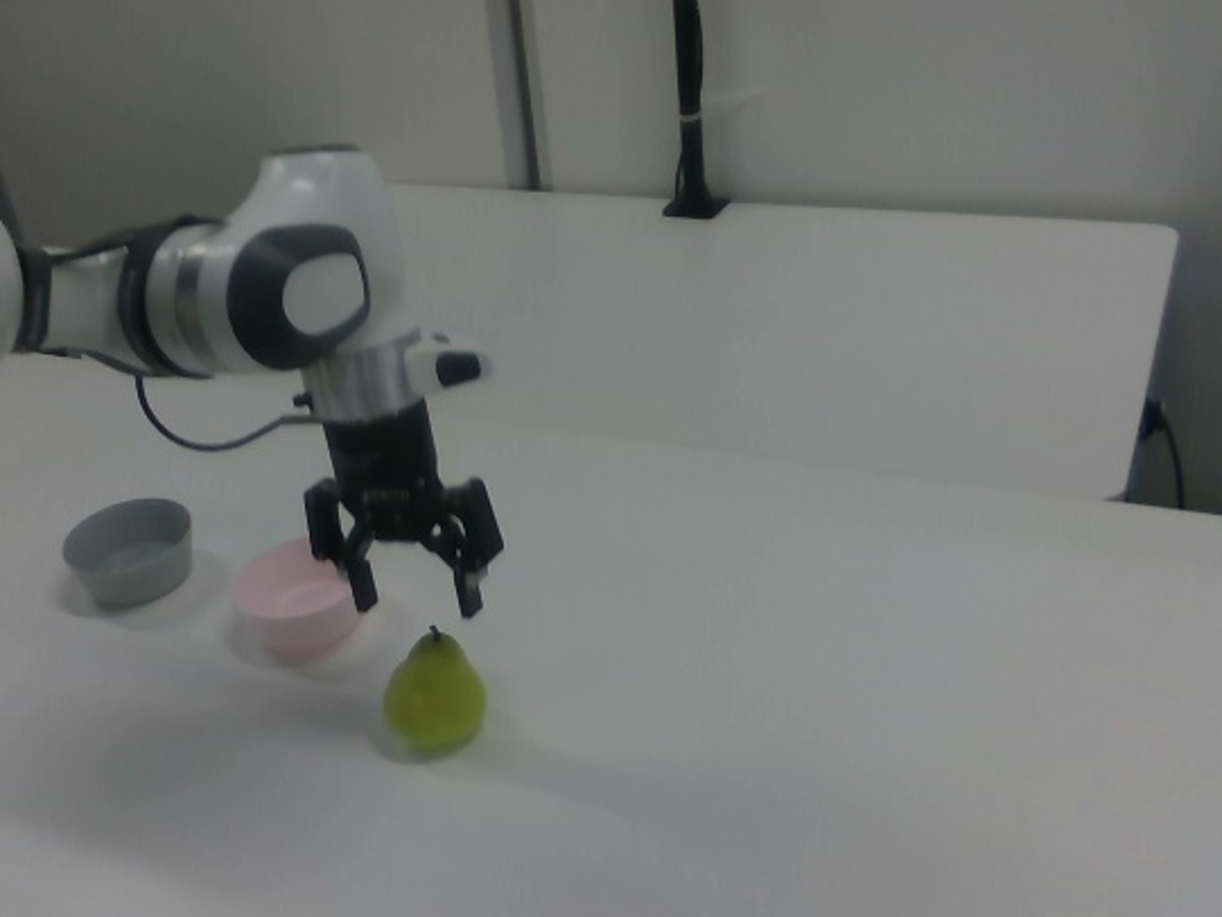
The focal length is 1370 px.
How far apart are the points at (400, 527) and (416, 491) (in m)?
0.029
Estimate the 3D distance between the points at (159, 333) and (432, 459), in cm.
21.4
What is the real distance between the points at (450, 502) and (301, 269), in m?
0.214
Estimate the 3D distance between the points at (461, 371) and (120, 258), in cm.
23.6
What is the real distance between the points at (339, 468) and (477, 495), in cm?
9.8
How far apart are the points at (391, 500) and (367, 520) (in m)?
0.025
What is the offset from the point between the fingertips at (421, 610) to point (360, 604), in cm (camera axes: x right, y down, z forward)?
-4.6, -0.4, 0.9
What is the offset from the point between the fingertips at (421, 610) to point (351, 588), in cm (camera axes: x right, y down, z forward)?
-5.3, -1.6, 0.7
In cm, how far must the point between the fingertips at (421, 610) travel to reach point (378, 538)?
6.7
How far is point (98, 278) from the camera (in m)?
0.860
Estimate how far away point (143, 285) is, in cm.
84.8
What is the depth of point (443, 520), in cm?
99.2
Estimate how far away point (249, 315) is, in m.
0.811
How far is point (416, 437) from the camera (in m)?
0.949
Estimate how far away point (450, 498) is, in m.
0.960
